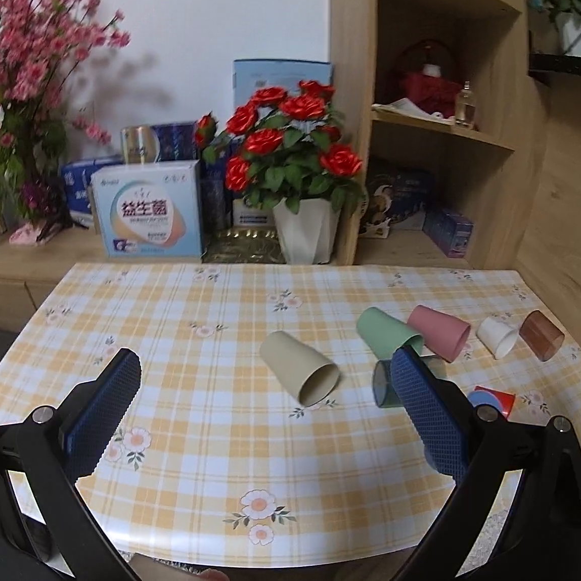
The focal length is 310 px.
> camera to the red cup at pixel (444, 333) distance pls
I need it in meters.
0.43 m
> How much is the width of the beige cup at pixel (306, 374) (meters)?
0.06 m
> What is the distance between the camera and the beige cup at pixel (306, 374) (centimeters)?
36 cm
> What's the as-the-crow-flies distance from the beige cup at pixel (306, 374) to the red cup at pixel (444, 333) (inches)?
10 in
